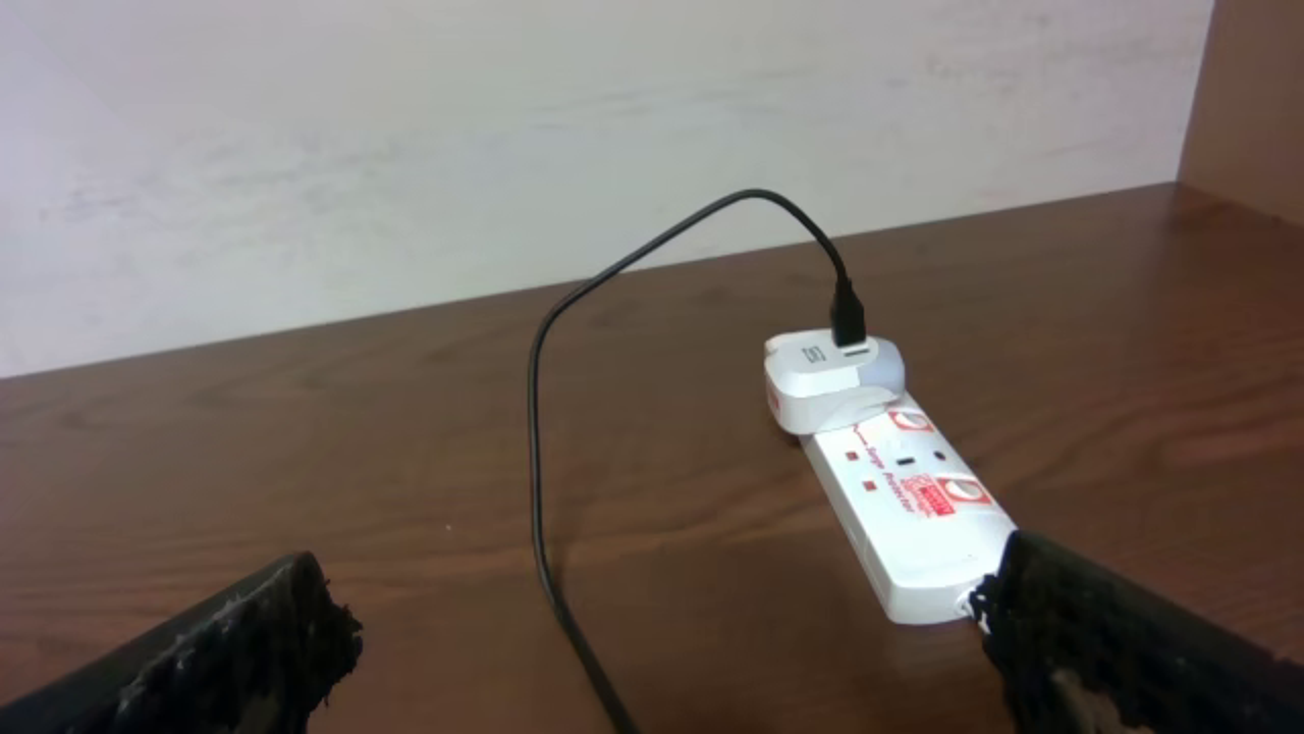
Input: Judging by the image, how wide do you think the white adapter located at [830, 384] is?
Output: around 7.0 centimetres
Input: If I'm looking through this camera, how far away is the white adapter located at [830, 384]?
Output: around 33.0 centimetres
